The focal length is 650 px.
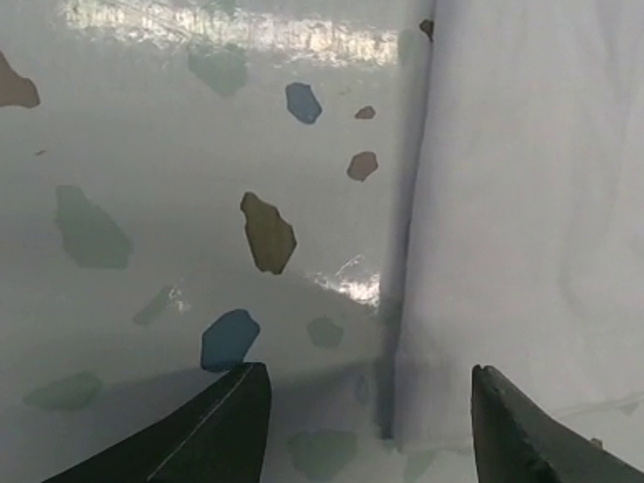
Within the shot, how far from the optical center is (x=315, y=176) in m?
0.153

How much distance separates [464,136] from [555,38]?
40 millimetres

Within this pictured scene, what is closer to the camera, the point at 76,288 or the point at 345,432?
the point at 76,288

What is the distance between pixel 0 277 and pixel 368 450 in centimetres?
9.6

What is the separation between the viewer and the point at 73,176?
0.439 feet

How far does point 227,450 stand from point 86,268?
50mm

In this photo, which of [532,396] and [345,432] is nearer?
[345,432]

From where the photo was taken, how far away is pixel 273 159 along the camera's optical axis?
14.8cm

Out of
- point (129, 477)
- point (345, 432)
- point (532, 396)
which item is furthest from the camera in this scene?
point (532, 396)

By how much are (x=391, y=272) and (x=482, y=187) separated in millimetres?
34

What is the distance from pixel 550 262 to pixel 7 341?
13.8cm

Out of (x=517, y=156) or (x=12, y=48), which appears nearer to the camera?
(x=12, y=48)

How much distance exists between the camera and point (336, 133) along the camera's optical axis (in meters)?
0.153

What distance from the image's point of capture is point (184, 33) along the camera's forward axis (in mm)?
138

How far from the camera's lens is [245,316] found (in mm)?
151

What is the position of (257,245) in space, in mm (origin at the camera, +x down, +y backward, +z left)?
(1, -150, 14)

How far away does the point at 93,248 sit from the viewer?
13.7 cm

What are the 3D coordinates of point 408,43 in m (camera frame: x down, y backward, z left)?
(-0.048, -0.157, -0.021)

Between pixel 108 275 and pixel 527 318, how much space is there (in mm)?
113

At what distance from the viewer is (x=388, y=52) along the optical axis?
0.509 ft

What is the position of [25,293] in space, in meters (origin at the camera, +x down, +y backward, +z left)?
(0.010, -0.133, 0.057)

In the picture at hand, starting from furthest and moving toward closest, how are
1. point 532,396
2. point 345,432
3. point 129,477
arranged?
point 532,396, point 345,432, point 129,477

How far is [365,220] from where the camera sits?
0.159 m
